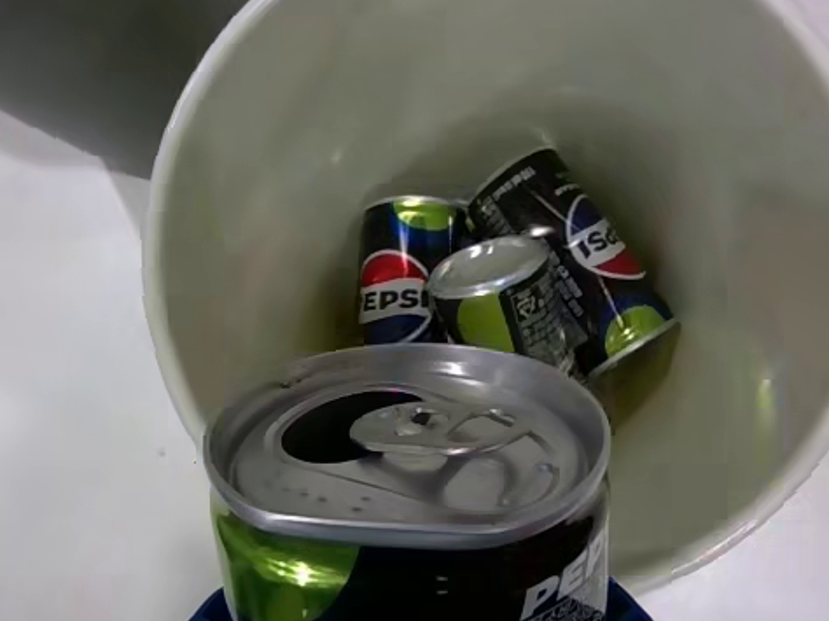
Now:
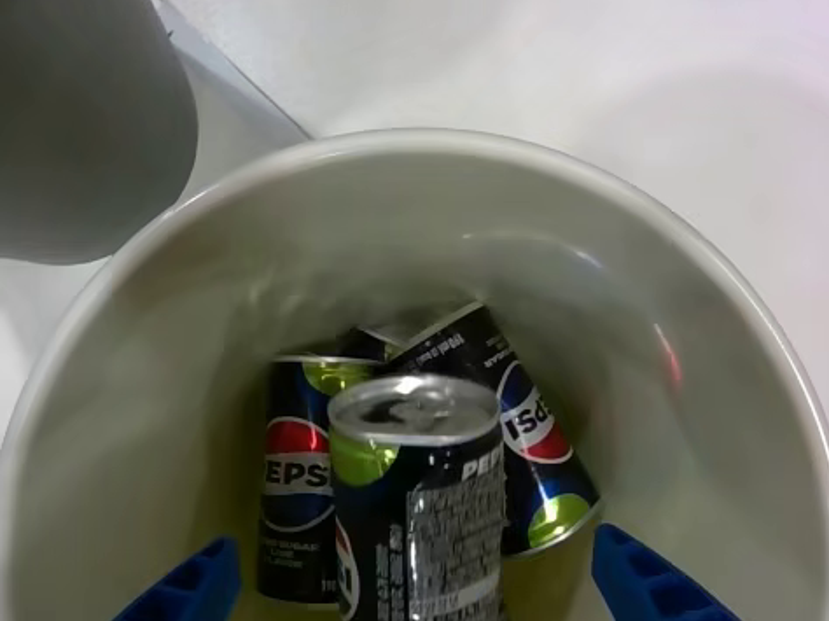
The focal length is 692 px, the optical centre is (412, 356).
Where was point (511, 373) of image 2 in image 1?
[579, 203]
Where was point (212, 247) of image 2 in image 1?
[309, 34]
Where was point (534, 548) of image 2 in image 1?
[612, 357]
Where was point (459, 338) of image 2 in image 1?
[530, 170]
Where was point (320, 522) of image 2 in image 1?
[415, 337]
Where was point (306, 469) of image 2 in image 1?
[400, 294]
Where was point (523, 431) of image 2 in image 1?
[594, 249]
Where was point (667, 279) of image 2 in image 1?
[696, 13]
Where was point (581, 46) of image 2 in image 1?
out of view
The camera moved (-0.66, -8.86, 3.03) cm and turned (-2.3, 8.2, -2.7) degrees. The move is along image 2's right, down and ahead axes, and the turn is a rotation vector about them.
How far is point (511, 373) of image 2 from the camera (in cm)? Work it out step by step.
In image 1: (579, 203)
Lens distortion: small
Corrected for the turn = (579, 203) rotated by (2.3, -8.2, 2.7) degrees = (486, 183)
Parallax in y = 183 - 373 = -190 px
Pixels from centre = 183 - 356 = -173 px
Depth = (focal length * move down - pixels from centre * move ahead) / parallax = (692 * (-8.86) - (-173) * 3.03) / (-190) = (-6131.12 - (-524.19)) / (-190) = -5606.93 / (-190) = 29.5 cm
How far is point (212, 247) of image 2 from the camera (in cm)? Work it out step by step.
In image 1: (309, 34)
Lens distortion: small
Corrected for the turn = (309, 34) rotated by (2.3, -8.2, 2.7) degrees = (219, -18)
Parallax in y = -18 - 247 = -265 px
Pixels from centre = -18 - 356 = -374 px
Depth = (focal length * move down - pixels from centre * move ahead) / parallax = (692 * (-8.86) - (-374) * 3.03) / (-265) = (-6131.12 - (-1133.22)) / (-265) = -4997.9 / (-265) = 18.9 cm
